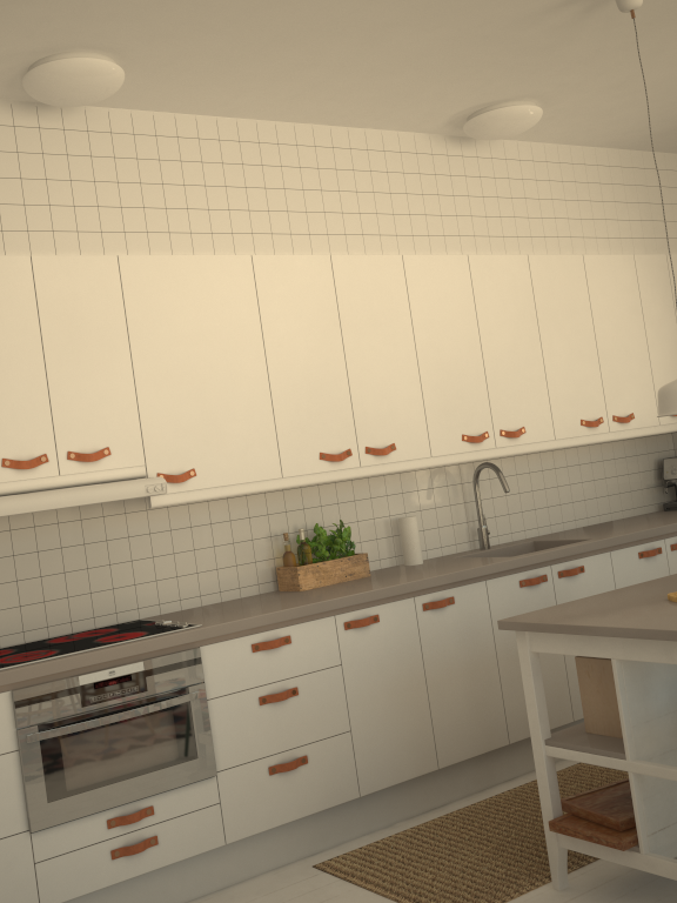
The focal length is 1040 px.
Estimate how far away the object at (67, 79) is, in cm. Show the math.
Endpoints: (22, 83), (124, 74)
Physical size ≈ 35.3 cm
Size in pixels = sqrt((124 - 22)^2 + (83 - 74)^2) = 102 px
Depth = focal length * physical size / size in pixels = 1040 * 35.3 / 102 = 359.9 cm
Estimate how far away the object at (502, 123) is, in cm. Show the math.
Endpoints: (462, 126), (541, 117)
Physical size ≈ 35.5 cm
Size in pixels = sqrt((541 - 462)^2 + (126 - 117)^2) = 80 px
Depth = focal length * physical size / size in pixels = 1040 * 35.5 / 80 = 461.5 cm
